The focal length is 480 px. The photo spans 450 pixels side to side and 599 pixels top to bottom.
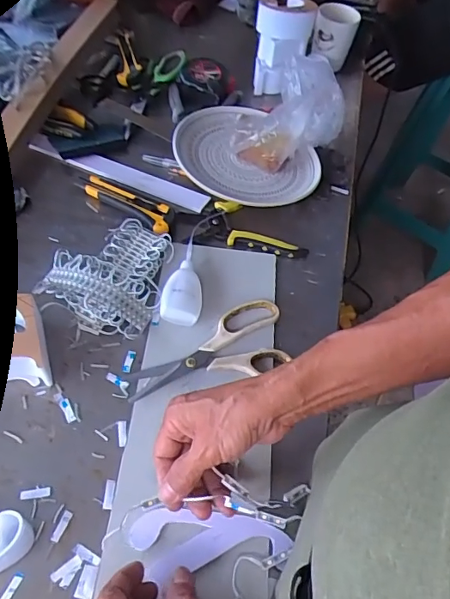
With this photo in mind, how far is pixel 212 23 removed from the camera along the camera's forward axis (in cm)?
93.0

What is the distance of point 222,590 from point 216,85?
0.692 m

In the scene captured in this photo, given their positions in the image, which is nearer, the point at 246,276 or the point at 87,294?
the point at 87,294

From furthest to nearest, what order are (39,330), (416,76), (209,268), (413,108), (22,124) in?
(413,108) → (416,76) → (22,124) → (209,268) → (39,330)

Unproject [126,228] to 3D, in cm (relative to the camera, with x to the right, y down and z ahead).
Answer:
(-11.9, -8.6, 58.5)

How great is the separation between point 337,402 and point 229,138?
0.448 meters

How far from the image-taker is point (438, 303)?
36.0cm

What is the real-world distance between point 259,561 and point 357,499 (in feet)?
0.649

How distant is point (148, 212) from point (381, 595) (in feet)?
1.630

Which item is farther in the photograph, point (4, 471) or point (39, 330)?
point (39, 330)

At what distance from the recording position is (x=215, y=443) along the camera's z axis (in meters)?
0.359

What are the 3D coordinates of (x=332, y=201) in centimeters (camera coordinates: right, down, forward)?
(15.3, -14.0, 68.3)

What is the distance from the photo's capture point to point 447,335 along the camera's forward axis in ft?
1.166

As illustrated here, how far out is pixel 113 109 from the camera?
73.3 cm

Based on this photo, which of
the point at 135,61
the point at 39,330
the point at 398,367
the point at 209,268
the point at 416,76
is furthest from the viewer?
the point at 416,76

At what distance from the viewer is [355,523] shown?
0.239 metres

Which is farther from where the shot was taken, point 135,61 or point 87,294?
point 135,61

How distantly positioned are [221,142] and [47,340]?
0.372m

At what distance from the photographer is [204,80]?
776 mm

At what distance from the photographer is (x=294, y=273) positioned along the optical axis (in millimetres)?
599

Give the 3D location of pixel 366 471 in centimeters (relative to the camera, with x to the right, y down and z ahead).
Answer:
(7.5, 9.2, 25.7)

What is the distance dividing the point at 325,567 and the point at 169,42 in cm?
94.3

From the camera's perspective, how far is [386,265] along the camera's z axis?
1.577m
